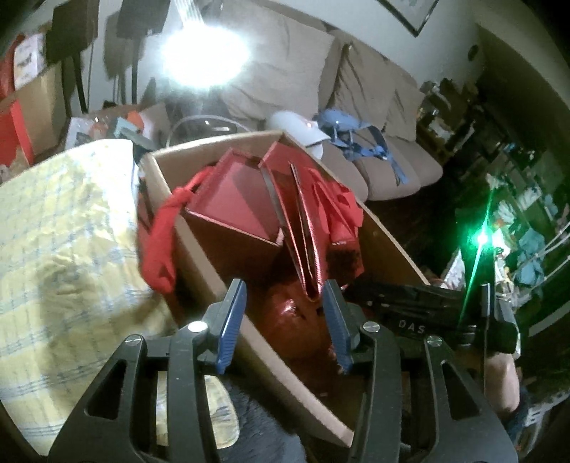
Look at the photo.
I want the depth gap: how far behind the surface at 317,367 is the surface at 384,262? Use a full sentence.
Along the depth axis, the surface at 384,262 lies beyond the surface at 317,367 by 2.2 inches.
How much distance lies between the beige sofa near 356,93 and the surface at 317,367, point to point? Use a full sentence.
The beige sofa near 356,93 and the surface at 317,367 sit about 48.5 inches from each other.
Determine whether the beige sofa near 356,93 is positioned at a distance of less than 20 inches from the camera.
No
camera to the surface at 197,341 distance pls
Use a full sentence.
The depth of the surface at 197,341 is 2.7 inches.
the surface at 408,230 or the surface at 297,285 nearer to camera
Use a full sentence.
Of the surface at 408,230 and the surface at 297,285, the shallower in depth is the surface at 297,285.
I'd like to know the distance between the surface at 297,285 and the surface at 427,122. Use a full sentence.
The Euclidean distance from the surface at 297,285 to the surface at 427,122 measures 86.9 inches.
